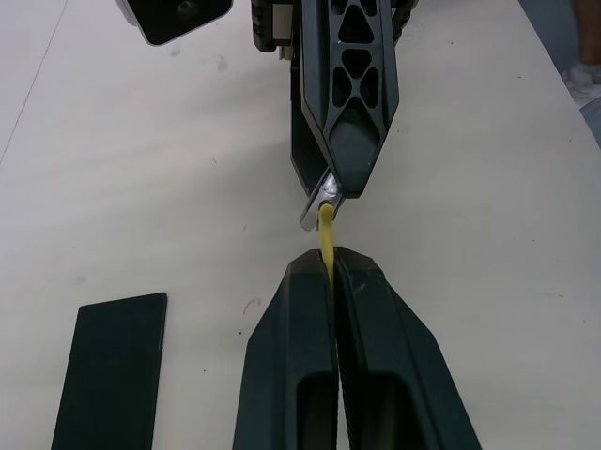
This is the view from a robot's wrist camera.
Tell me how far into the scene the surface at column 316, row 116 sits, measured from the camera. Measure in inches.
Close to 3.9 inches.

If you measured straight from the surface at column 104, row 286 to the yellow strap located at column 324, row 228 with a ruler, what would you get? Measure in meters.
Just about 0.198 meters.

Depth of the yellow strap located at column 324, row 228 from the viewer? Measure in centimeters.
About 10.1 centimeters from the camera.

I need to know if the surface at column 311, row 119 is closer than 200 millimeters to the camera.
yes

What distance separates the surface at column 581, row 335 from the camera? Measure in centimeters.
Around 15.8 centimeters.

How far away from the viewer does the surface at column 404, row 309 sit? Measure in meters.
The camera is 0.070 meters from the surface at column 404, row 309.

